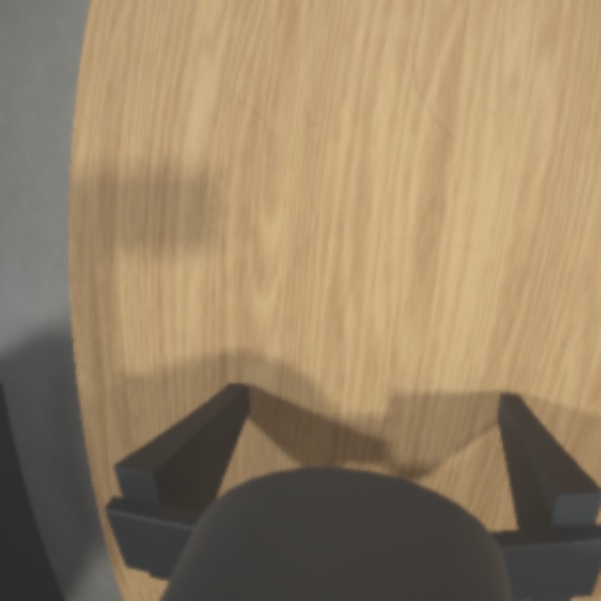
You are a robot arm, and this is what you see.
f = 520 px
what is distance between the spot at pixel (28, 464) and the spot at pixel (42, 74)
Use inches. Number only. 36.3
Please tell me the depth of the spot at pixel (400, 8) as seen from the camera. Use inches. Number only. 5.2
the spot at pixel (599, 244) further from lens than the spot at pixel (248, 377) nope
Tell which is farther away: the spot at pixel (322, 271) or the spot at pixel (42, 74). spot at pixel (42, 74)
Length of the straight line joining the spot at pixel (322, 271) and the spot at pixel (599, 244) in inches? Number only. 3.5
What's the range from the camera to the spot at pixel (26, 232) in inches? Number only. 38.2
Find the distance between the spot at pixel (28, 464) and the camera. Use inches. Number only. 46.8
